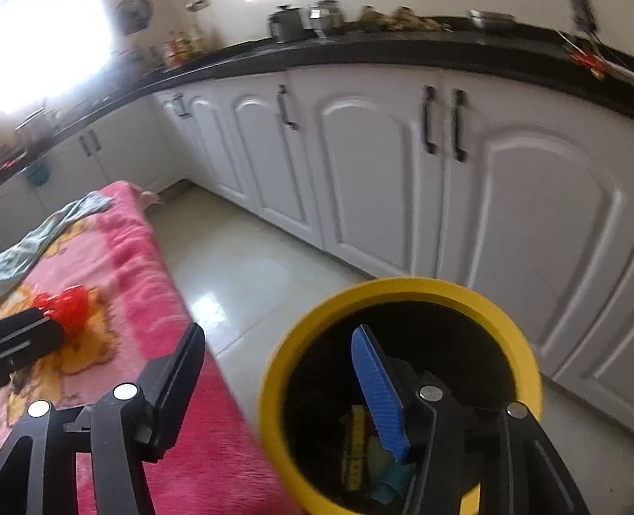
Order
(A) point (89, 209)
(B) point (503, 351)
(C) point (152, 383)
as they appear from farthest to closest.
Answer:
(A) point (89, 209)
(B) point (503, 351)
(C) point (152, 383)

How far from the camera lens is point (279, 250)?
124.9 cm

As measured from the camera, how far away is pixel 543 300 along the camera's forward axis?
0.50 meters

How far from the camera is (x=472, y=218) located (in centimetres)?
54.7

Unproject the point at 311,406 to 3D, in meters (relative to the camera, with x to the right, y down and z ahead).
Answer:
(-0.003, 0.181, 0.350)

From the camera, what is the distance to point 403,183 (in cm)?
63.2

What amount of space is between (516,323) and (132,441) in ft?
2.39

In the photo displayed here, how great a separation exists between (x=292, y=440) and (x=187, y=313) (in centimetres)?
18.0

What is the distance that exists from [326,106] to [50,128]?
157.1cm

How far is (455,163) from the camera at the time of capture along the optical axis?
1.663 feet

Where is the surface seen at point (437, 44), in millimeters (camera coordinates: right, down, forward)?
(195, -318, 367)

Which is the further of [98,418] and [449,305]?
[449,305]

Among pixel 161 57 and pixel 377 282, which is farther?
pixel 161 57

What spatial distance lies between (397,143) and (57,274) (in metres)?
0.68

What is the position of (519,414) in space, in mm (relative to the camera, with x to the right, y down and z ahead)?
(63, 47, 71)

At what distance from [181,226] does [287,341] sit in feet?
4.68

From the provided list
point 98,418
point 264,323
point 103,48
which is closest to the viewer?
point 98,418

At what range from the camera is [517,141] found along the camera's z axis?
38.9cm

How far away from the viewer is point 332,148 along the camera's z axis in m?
0.72

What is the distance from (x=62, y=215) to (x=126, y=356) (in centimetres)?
54.3

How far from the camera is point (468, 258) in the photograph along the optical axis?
609 mm

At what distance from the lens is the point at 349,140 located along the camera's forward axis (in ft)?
2.19

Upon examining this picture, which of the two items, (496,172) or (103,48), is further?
(103,48)
